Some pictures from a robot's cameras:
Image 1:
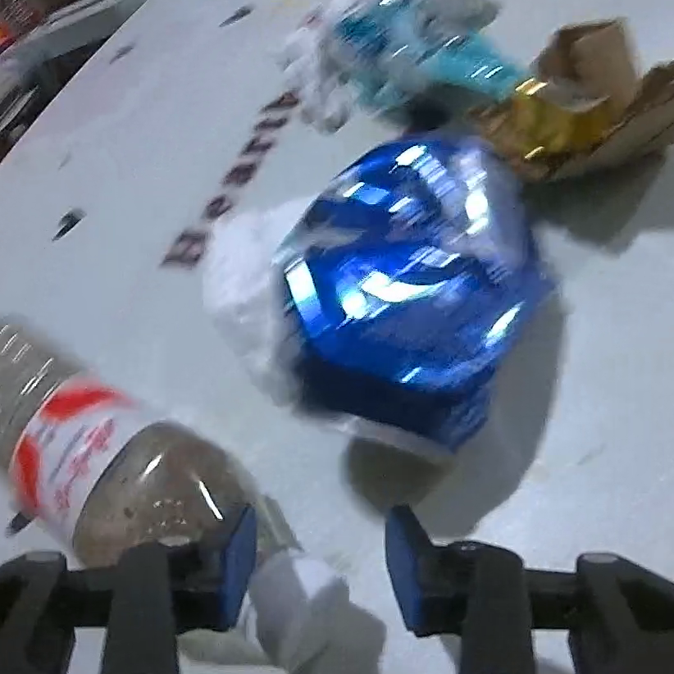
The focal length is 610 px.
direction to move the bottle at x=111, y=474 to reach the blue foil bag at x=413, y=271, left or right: right
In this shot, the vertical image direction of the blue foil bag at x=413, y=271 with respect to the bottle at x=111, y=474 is up.
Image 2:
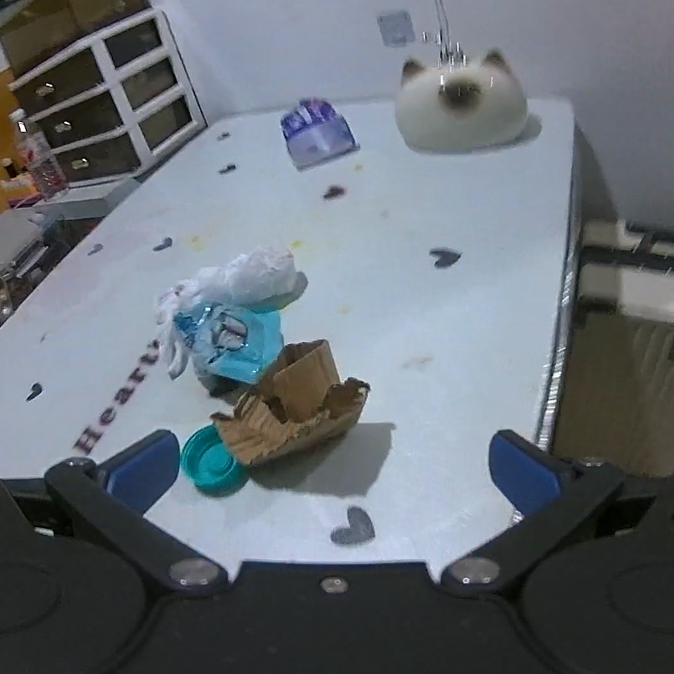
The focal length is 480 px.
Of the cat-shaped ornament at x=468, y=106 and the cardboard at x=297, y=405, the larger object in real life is the cat-shaped ornament.
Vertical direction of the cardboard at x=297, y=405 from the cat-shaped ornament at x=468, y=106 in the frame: down
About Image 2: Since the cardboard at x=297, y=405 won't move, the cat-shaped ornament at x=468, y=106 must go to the left in the image to meet it.
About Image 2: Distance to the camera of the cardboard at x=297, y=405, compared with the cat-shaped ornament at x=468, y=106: closer.
